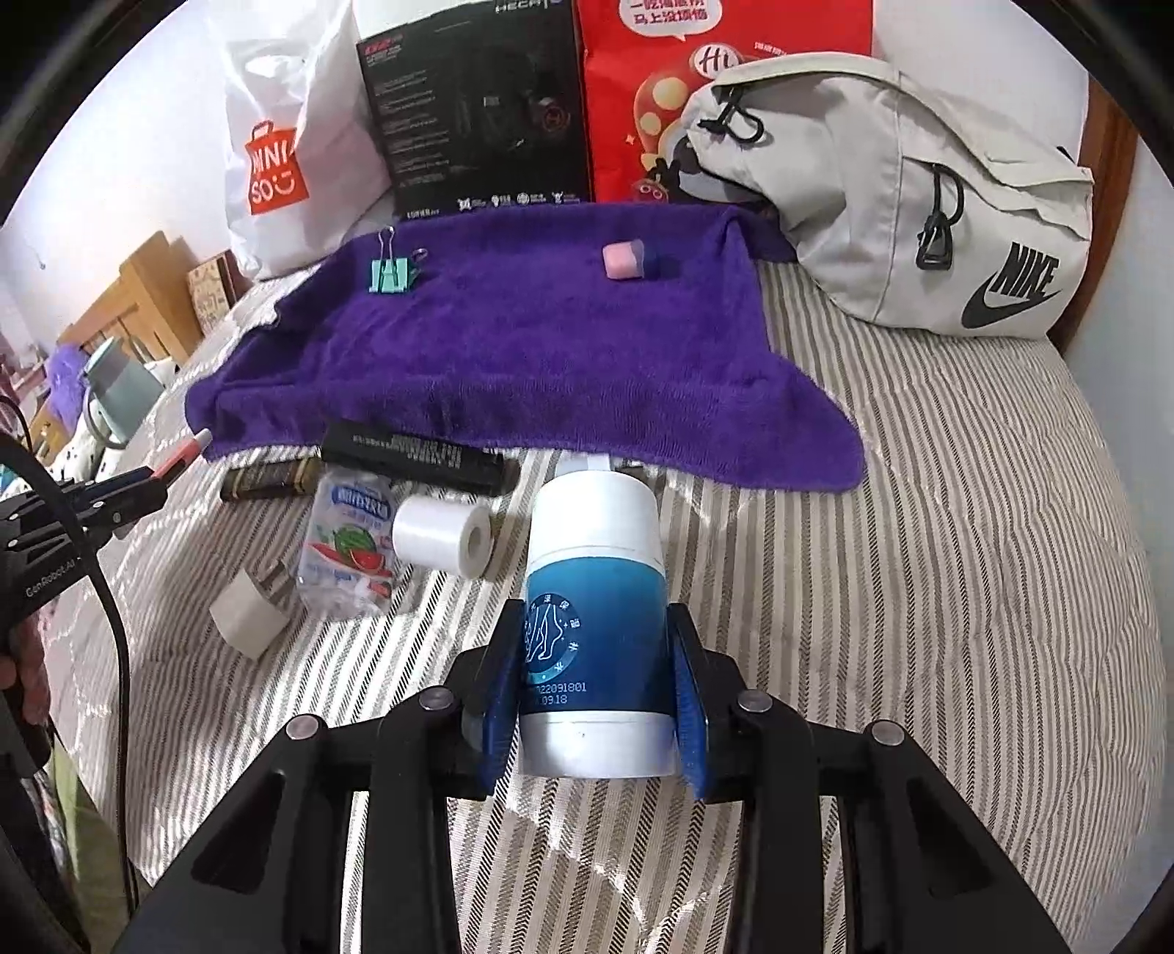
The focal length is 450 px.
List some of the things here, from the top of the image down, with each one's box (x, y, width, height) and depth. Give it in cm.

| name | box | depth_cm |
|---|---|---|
| purple towel | [186, 204, 678, 287] | 24.2 |
| green binder clip | [368, 228, 52, 66] | 29.4 |
| pink eraser | [602, 239, 42, 41] | 26.2 |
| black rectangular box | [321, 420, 185, 76] | 16.6 |
| clear plastic bottle | [296, 467, 107, 152] | 14.9 |
| white cylindrical roll | [393, 496, 100, 83] | 15.5 |
| white power adapter | [210, 563, 84, 98] | 14.5 |

